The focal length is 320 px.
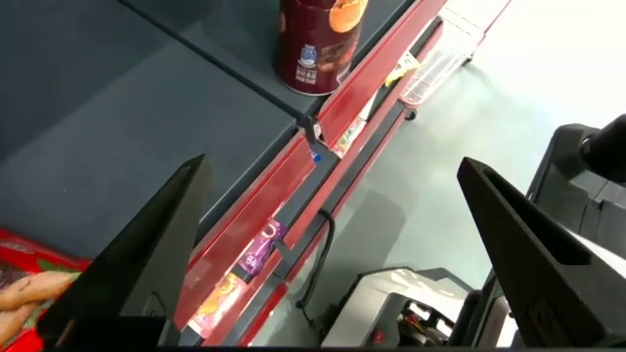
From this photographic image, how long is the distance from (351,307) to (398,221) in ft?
1.552

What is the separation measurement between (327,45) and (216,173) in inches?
4.80

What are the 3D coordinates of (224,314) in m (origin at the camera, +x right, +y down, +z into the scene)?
(-0.154, 0.231, 0.569)

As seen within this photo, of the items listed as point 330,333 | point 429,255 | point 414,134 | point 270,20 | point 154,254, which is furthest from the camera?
point 414,134

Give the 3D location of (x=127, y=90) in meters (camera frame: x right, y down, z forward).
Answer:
(-0.148, -0.074, 0.259)

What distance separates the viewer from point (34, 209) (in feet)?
0.696

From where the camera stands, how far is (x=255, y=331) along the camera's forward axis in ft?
3.076

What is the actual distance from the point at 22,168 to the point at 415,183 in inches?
50.18

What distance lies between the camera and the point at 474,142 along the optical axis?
1453mm

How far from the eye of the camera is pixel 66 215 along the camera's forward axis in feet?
0.698

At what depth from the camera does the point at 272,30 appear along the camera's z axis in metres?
0.304

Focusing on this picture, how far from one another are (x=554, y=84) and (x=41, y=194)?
2.079 m

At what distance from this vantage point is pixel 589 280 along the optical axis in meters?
0.079

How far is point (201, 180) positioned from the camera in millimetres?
114

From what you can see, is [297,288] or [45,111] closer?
[45,111]

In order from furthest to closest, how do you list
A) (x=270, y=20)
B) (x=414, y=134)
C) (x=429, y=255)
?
(x=414, y=134) > (x=429, y=255) > (x=270, y=20)

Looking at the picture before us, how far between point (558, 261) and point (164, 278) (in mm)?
107

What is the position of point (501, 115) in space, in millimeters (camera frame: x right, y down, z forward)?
(893, -315, 1526)

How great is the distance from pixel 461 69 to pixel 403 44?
1.498 m

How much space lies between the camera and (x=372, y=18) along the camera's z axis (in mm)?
329

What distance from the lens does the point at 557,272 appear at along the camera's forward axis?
8.1 cm

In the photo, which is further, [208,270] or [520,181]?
[520,181]

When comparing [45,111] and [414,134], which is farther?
[414,134]
